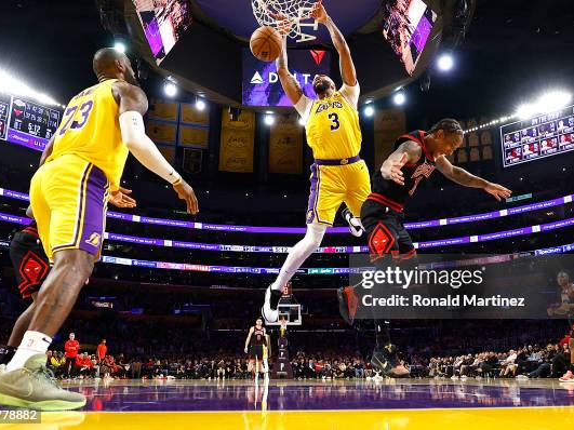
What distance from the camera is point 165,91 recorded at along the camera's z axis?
26.5m

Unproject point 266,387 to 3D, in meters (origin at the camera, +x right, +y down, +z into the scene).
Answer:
(-0.30, 2.51, 7.34)

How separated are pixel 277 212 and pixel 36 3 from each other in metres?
21.3

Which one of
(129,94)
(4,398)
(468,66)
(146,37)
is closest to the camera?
(4,398)

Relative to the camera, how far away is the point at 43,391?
2560 mm

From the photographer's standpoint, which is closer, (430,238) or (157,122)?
(157,122)

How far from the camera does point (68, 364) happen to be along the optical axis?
15091mm

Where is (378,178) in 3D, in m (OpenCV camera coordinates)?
(0.92, -0.36, 5.05)

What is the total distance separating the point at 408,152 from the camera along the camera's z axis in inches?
183

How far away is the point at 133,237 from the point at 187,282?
4790 millimetres

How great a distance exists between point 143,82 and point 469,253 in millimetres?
23667

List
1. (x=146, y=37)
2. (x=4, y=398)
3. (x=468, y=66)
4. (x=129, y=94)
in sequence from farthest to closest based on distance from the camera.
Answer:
(x=468, y=66)
(x=146, y=37)
(x=129, y=94)
(x=4, y=398)

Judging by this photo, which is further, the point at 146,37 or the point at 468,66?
the point at 468,66

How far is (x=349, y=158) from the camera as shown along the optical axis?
5410 mm

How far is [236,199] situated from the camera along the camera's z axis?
36.9 m

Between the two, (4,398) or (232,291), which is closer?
(4,398)

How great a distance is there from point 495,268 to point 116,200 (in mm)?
33416

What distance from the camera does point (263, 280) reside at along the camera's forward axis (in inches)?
1426

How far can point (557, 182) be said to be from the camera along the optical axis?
32281 millimetres

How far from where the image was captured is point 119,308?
32.5 meters

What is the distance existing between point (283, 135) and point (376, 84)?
699 inches

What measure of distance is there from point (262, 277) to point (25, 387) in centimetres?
3401

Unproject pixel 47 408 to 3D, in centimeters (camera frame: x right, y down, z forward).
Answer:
(-124, 100, 260)
